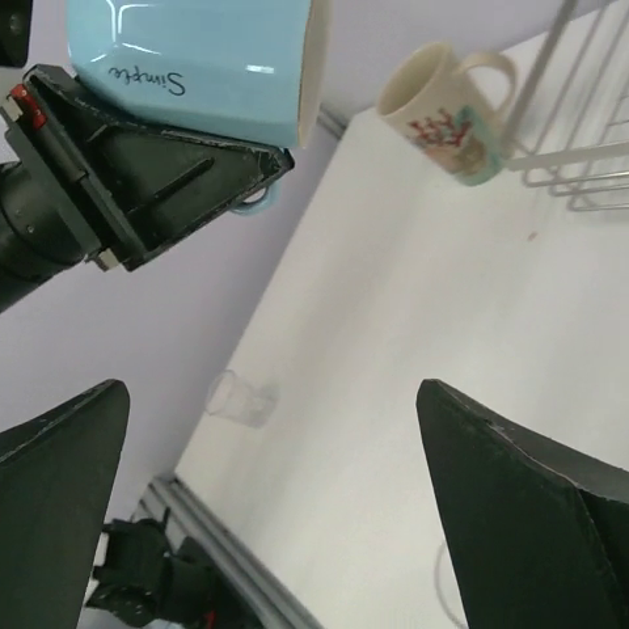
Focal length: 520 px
**Question:** Which way do we move the mug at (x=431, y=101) to line it up with the gripper, right or left in the photo?
**Answer:** Left

**Question:** Is the light blue cup to the right of the parallel jaws?
**Answer:** No

**Question:** If the light blue cup stays put, does the mug need a nudge closer to the camera or farther from the camera to meet it?
**Answer:** Closer

